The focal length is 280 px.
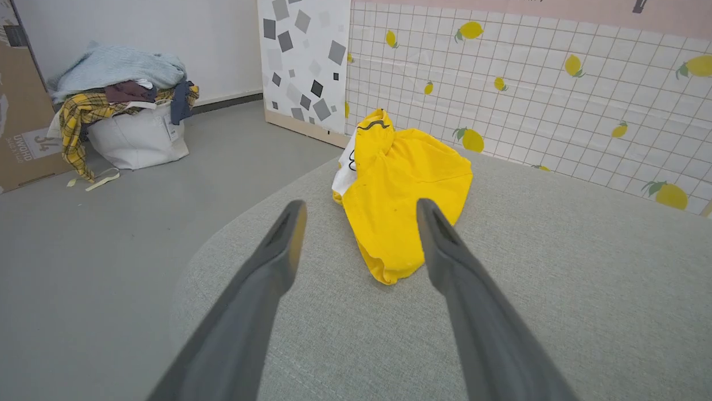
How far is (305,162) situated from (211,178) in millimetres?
391

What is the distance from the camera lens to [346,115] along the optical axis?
128.9cm

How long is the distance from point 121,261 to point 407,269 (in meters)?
0.831

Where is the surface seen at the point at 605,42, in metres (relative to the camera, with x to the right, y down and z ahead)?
(0.679, -0.430, 0.731)

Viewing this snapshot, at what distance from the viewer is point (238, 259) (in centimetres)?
31.6

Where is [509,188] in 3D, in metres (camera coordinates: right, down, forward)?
(0.234, -0.019, 0.435)

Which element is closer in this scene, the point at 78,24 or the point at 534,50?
the point at 534,50

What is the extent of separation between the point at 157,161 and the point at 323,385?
4.062 feet

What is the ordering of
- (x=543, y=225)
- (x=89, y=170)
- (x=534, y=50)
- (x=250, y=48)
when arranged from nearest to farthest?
1. (x=543, y=225)
2. (x=534, y=50)
3. (x=89, y=170)
4. (x=250, y=48)

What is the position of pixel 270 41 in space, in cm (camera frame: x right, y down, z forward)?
(-41.6, -76.8, 131.3)

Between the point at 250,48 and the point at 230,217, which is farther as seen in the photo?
the point at 250,48

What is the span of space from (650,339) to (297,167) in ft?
3.744

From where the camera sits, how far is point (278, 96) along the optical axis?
1.450 m

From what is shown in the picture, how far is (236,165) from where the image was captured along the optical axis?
1205mm

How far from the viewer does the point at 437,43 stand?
3.136ft

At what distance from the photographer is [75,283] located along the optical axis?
0.673 meters

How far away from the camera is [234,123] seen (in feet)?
5.194

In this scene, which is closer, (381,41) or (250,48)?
(381,41)

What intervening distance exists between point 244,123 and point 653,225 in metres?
1.678

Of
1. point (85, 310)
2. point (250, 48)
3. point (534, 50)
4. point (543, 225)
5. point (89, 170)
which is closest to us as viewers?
point (543, 225)

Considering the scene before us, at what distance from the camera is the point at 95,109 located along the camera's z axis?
876mm

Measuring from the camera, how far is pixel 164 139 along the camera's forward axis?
109.3 cm

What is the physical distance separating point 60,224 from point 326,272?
1.039 m
